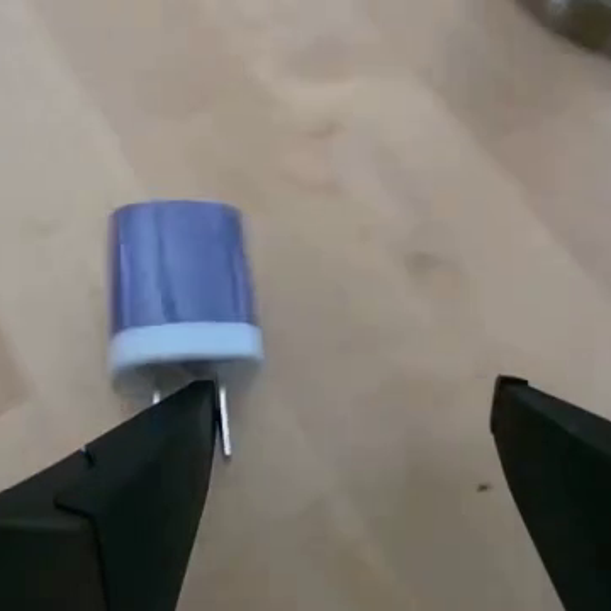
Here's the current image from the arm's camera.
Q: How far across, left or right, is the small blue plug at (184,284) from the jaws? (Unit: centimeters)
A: 3.3 cm to the left
